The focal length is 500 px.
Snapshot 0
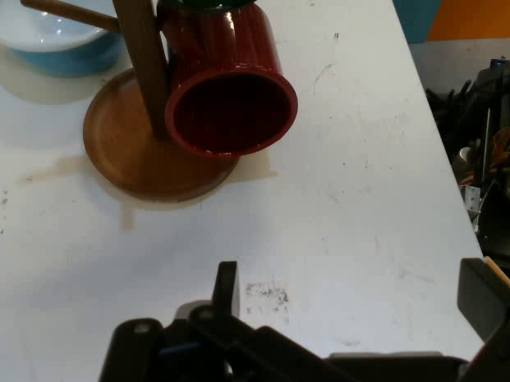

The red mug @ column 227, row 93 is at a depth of 44.3 centimeters.
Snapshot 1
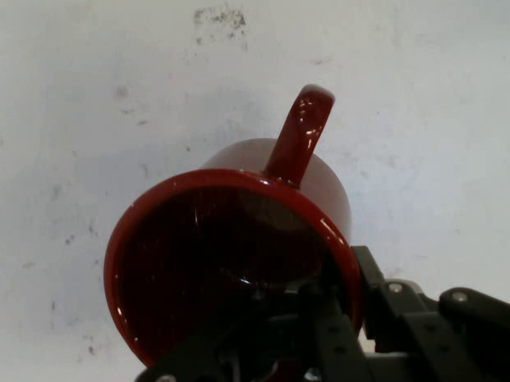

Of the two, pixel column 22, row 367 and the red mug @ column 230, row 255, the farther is pixel column 22, row 367.
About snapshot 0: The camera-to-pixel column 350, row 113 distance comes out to 47.6 centimeters.
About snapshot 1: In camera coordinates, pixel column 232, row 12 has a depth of 32.7 centimeters.
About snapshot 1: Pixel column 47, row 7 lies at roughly 34.8 centimeters from the camera.
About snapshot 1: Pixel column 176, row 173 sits 31.2 centimeters from the camera.
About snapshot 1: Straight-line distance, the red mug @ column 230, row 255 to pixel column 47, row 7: 23.4 centimeters.
